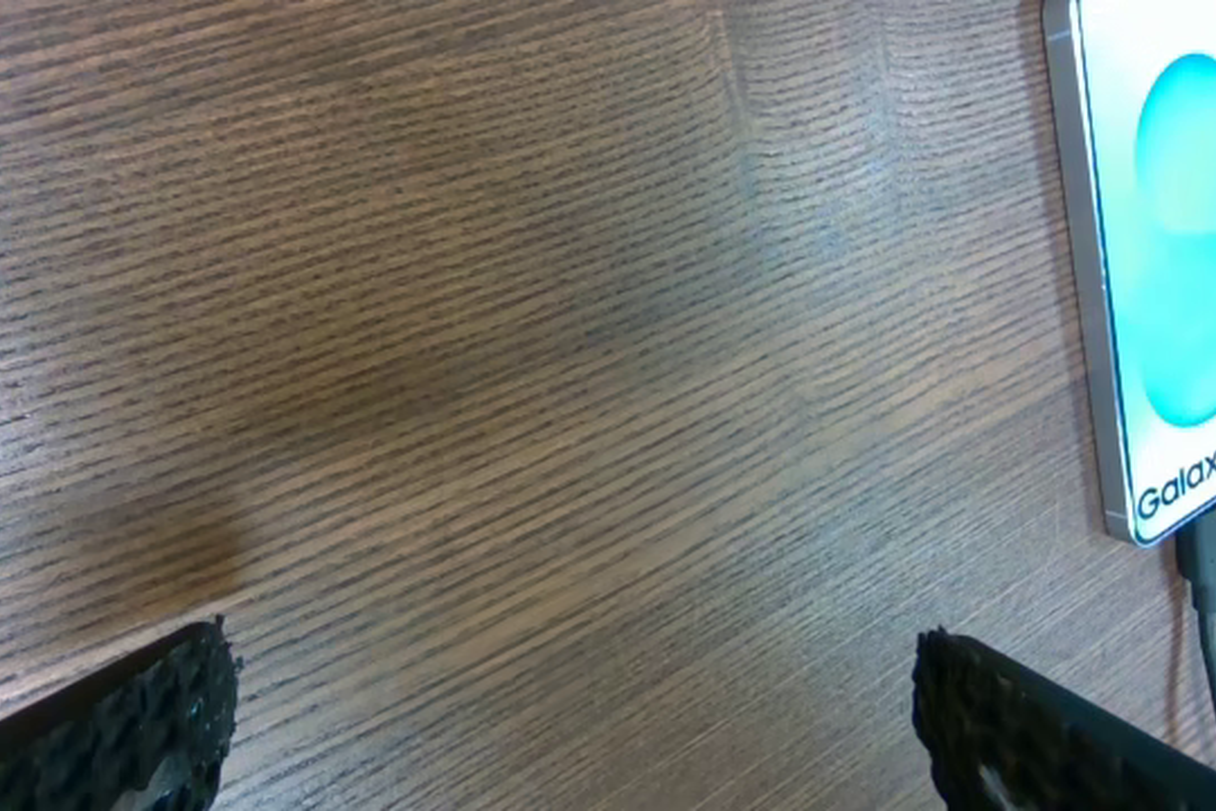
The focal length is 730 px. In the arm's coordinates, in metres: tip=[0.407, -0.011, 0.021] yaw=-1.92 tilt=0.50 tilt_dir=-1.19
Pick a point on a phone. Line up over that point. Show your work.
Phone: pixel (1160, 64)
Going straight down, the gripper lands at: (506, 574)
Offset right in the image ≈ 0.154 m
Offset up in the image ≈ 0.105 m
Image right, in the arm's axes = (cos(yaw), sin(yaw)) = (cos(-1.92), sin(-1.92)) = (-0.342, -0.940)
Image up, in the arm's axes = (-sin(yaw), cos(yaw)) = (0.940, -0.342)
Move = offset right * image right + offset up * image up = 0.154 * (-0.342, -0.940) + 0.105 * (0.940, -0.342) = (0.046, -0.181) m
Goal = tip + move = (0.407, -0.011) + (0.046, -0.181) = (0.453, -0.192) m
Length of the move = sqrt(0.046^2 + (-0.181)^2) = 0.187 m
Lined up before the move (within 0.02 m)? 0.187 >= 0.02, so no
